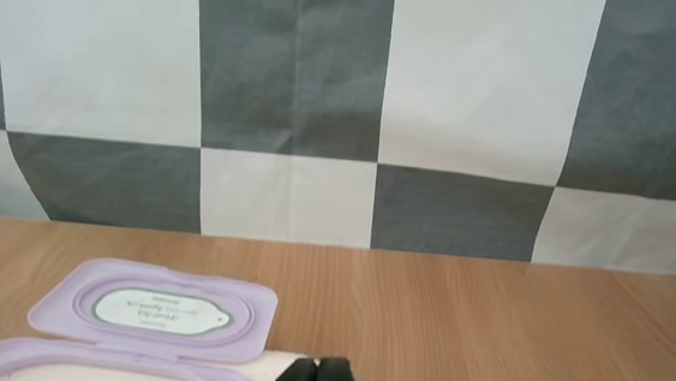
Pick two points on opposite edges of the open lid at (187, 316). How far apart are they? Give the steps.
True size ≈ 11.0 cm
Edge pixels: (50, 292), (268, 331)
Size in pixels = √((268 - 50)² + (331 - 292)²) = 221 px
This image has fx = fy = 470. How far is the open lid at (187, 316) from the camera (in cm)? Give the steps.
Distance from the camera = focal length · true size / size in pixels = 470 · 11.0 / 221 = 23.4 cm
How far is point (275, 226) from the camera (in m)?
0.427
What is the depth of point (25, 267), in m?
0.358
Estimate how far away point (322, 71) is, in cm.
38.1
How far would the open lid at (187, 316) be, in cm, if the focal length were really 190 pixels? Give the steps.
Distance from the camera = focal length · true size / size in pixels = 190 · 11.0 / 221 = 9.5 cm
